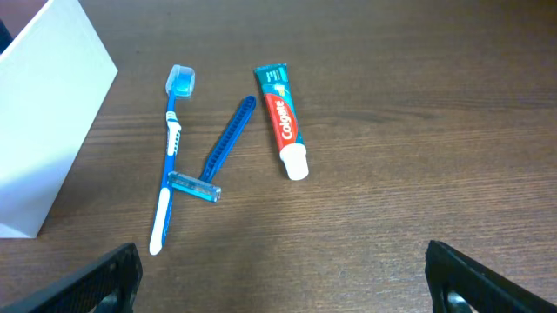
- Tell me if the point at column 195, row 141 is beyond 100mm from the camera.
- yes
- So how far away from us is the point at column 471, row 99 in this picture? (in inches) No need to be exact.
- Roughly 11in from the viewpoint.
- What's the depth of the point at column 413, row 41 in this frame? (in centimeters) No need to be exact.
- Looks like 34cm.
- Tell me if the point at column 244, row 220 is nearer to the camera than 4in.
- no
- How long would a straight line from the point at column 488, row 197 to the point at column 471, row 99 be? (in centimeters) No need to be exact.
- It comes to 11cm.
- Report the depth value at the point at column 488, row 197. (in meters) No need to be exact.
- It's 0.22m away.
